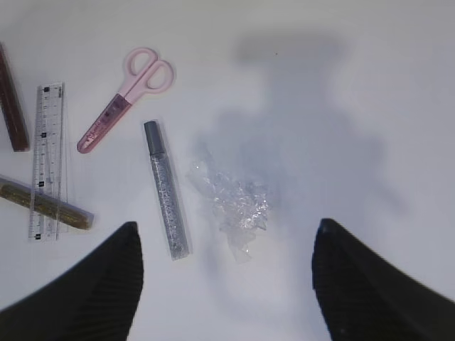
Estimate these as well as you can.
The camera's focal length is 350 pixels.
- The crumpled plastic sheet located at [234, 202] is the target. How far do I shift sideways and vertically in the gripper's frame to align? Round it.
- right by 1 cm and down by 10 cm
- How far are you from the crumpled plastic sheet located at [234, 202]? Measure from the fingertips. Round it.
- ~20 cm
